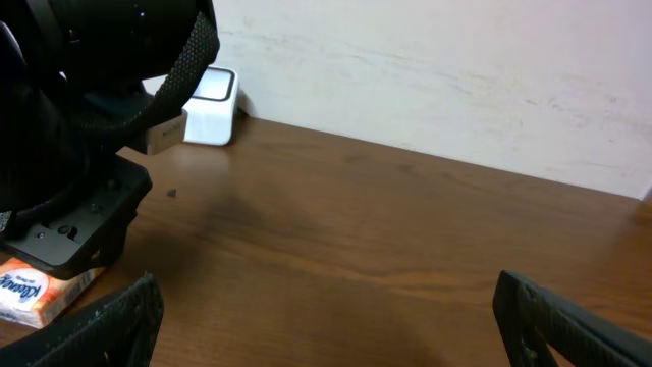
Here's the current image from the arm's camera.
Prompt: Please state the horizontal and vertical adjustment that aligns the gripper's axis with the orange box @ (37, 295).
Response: 19.2 centimetres left, then 8.9 centimetres down.

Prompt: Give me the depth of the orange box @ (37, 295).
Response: 21.9 centimetres.

